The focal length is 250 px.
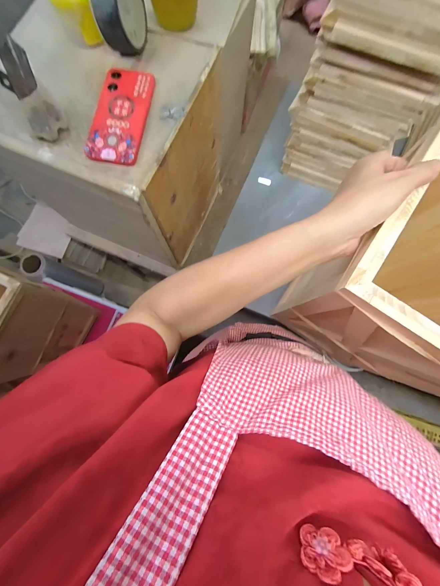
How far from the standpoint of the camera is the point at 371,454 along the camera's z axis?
0.172 metres

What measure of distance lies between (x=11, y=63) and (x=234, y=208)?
533mm

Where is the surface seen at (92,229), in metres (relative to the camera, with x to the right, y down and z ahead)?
(-0.351, -0.174, 0.675)

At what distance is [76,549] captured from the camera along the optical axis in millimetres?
108

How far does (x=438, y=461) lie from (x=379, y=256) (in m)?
0.178

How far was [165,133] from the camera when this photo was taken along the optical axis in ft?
1.268

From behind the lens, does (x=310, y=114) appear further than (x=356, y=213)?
Yes

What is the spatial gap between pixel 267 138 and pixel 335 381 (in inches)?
32.99

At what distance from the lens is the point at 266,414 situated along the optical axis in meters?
0.181

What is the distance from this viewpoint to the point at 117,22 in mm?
353

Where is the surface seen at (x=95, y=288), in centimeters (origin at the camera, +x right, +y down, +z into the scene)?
(-68.2, -2.6, 134.4)

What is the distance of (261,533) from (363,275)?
20.9cm

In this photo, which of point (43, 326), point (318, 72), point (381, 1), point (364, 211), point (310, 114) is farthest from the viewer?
point (43, 326)

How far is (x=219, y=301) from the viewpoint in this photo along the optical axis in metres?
0.269

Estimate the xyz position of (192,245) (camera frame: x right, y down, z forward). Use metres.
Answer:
(-0.083, -0.144, 0.738)

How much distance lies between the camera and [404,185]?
0.719 feet

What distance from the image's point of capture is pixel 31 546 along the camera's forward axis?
0.102 m

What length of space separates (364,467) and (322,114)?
0.671 meters

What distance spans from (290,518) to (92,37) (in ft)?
2.093

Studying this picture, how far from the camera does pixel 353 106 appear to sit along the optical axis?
52.3cm

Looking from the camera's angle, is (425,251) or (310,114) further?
(310,114)

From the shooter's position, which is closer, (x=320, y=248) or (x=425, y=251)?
(x=320, y=248)

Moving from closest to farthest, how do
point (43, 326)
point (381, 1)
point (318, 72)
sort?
point (381, 1) < point (318, 72) < point (43, 326)
